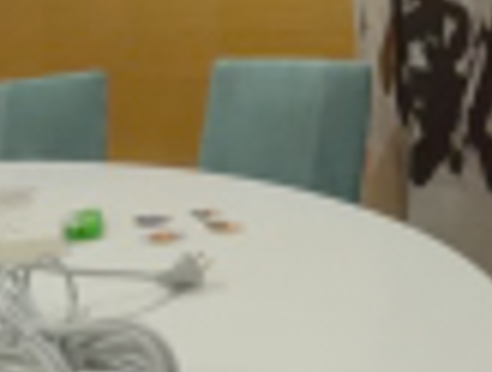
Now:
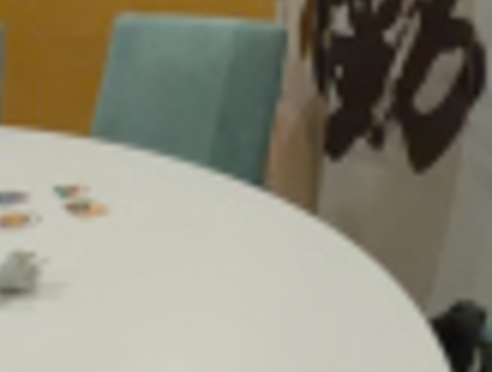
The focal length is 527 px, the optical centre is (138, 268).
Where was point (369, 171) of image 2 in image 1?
[451, 195]
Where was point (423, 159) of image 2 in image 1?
out of view
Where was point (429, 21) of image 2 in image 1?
out of view
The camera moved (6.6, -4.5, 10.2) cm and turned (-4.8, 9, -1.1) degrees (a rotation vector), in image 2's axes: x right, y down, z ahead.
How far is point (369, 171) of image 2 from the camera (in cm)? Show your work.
Same point in image 1: (451, 195)
Lens distortion: too large to triangulate
Depth ≈ 122.2 cm
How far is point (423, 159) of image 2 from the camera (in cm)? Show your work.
Same point in image 1: out of view, so can't triangulate
Depth ≈ 120.0 cm
